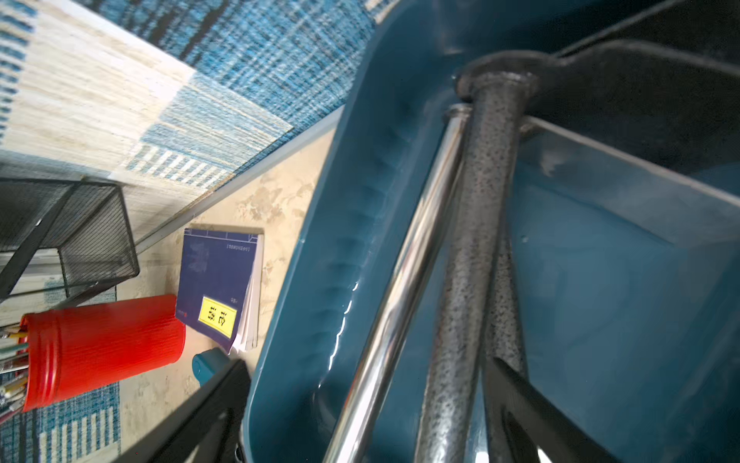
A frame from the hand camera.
<question>How far in the gripper's pointing direction does the storage box at column 316, row 257 lie beyond the fingertips?</question>
<answer>0.11 meters</answer>
<question>Would the red pen cup at column 100, row 344 remain out ahead of the end effector after it moves 0.3 meters forward? (Y/N)</question>
<answer>N</answer>
<question>What is the full left/right, up/down, forward/back move of the jaws toward the small hoe at column 476, row 248?</question>
<answer>right 0.05 meters, up 0.03 meters, forward 0.03 meters</answer>
<question>What lateral correction lines the TCP up with the red pen cup at column 100, row 344?</question>
<answer>left 0.34 meters</answer>
<question>On which side, left or right, of the fingers is the storage box at column 316, row 257?</question>
<answer>left</answer>
